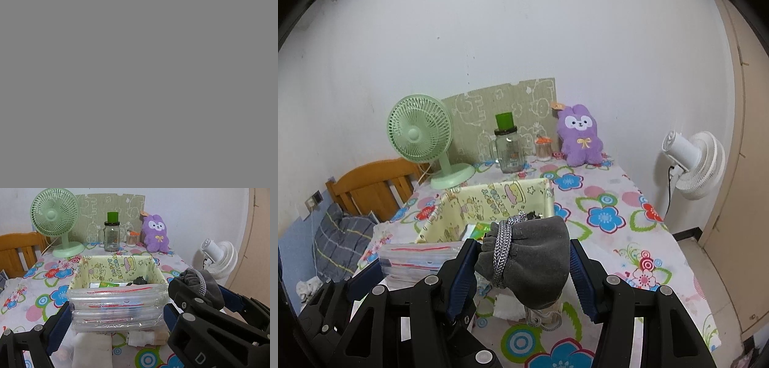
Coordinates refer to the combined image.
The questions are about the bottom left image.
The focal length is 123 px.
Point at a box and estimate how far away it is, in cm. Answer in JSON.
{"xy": [117, 269], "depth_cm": 34.5}
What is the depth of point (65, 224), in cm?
43.3
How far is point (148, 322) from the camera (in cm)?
11.1
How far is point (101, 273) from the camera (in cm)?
34.7
